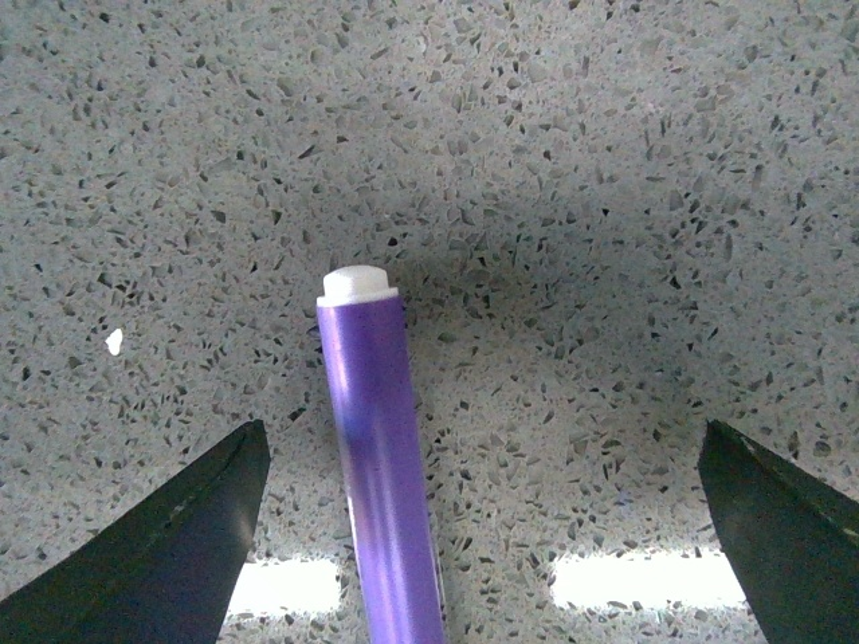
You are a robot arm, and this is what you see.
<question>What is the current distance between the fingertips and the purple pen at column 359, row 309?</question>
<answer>About 0.03 meters</answer>
